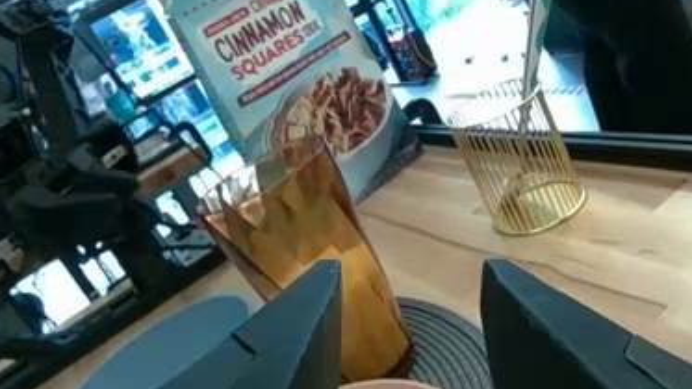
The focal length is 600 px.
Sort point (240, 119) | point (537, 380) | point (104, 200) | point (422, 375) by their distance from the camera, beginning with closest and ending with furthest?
point (537, 380) < point (422, 375) < point (104, 200) < point (240, 119)

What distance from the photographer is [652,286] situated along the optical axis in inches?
13.82

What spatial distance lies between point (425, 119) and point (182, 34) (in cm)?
34.6

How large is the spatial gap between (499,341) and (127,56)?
12.936 ft

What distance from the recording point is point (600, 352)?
7.0cm

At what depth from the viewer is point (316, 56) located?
0.67 m

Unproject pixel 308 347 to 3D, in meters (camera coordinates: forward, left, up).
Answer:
(0.072, 0.004, -0.018)

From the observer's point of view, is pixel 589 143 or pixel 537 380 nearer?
pixel 537 380

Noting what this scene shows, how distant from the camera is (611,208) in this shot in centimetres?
44.5

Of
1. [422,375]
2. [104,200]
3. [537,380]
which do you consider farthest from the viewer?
[104,200]

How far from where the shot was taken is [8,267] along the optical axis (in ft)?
1.53

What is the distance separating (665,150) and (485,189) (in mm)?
143

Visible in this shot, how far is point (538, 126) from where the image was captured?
1.583 feet

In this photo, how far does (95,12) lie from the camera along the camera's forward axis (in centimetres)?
375.4

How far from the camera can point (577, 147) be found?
0.54 metres

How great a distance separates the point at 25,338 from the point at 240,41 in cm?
42.6

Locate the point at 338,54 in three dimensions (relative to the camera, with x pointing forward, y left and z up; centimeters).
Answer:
(67.5, 0.8, 15.7)

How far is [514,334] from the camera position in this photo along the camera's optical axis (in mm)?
88

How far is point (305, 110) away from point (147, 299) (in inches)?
12.08

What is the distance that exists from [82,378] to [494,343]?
687 millimetres

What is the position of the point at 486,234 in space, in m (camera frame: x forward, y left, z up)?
(0.498, -0.117, -0.033)

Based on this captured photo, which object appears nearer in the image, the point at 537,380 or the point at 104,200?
the point at 537,380

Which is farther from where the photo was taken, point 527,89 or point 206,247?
point 206,247
